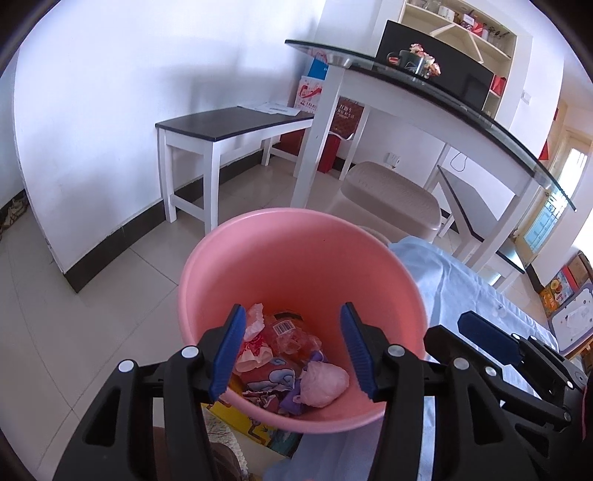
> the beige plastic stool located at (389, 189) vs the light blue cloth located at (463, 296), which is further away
beige plastic stool
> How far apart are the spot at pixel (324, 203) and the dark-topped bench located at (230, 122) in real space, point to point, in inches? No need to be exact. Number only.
31
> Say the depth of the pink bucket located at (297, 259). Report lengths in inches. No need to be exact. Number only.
11
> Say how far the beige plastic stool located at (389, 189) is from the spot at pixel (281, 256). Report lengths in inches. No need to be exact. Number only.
15
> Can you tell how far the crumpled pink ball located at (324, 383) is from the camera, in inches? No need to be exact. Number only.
9
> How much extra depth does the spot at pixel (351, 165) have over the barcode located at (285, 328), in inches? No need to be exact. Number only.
55
